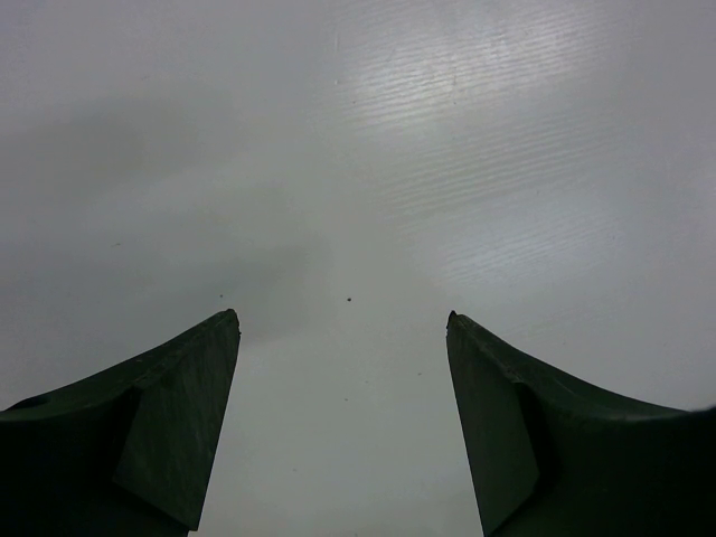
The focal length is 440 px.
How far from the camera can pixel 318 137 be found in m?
0.255

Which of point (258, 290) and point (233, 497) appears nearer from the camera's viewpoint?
point (258, 290)

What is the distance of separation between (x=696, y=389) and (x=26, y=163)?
0.511 metres

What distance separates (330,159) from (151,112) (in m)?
0.101

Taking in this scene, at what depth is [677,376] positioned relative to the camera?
1.182 feet

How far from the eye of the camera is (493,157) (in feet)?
0.902

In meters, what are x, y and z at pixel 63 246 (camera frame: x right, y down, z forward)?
(-0.175, -0.013, 0.253)

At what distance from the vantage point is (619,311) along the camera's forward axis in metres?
0.329

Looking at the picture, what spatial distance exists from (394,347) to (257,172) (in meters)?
0.149

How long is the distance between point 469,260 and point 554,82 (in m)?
0.121

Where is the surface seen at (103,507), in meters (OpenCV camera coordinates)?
(-0.043, 0.039, 0.072)

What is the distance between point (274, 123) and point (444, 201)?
11.4 centimetres

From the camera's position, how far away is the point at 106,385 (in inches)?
3.32

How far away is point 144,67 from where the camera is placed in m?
0.230

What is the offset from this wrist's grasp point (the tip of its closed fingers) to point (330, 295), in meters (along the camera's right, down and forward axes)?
(-0.014, -0.001, 0.140)

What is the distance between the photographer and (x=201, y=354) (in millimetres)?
114

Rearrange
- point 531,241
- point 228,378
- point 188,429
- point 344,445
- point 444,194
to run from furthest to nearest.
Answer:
point 344,445, point 531,241, point 444,194, point 228,378, point 188,429

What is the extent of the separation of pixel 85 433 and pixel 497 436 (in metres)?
0.080

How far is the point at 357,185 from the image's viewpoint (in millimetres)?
268

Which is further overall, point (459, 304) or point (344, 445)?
point (344, 445)

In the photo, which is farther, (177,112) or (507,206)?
(507,206)

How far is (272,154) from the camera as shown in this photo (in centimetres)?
25.4

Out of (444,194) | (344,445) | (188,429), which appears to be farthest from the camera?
(344,445)

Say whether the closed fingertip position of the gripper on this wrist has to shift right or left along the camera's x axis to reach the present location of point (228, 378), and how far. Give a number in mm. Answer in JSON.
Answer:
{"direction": "left", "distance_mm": 36}

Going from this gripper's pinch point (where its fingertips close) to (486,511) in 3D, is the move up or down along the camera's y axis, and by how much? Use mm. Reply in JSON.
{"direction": "down", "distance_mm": 42}

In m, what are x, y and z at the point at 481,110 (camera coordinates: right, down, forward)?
(0.072, -0.096, 0.264)

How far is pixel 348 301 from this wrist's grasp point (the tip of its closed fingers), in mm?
143
